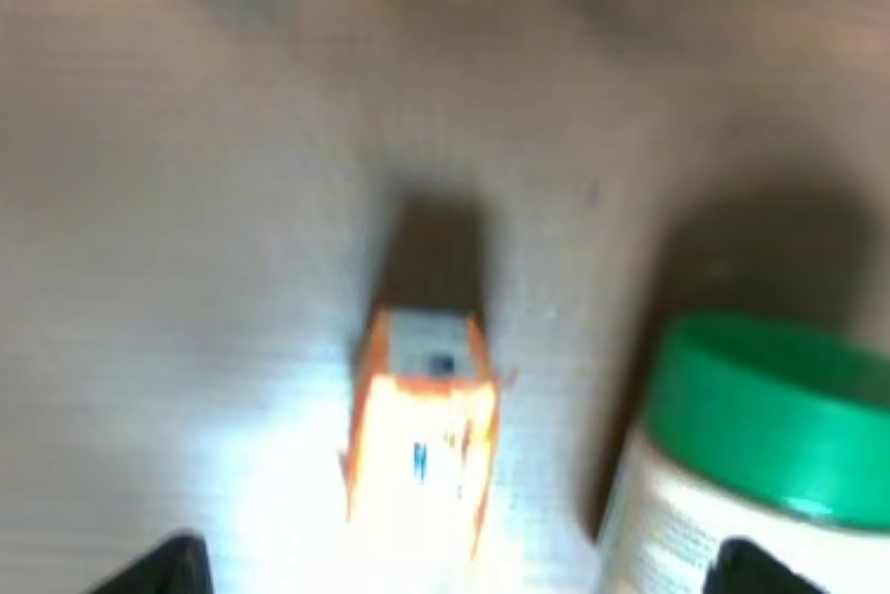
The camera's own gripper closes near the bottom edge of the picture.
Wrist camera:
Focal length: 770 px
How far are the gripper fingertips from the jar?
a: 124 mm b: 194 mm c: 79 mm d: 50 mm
c: 79 mm
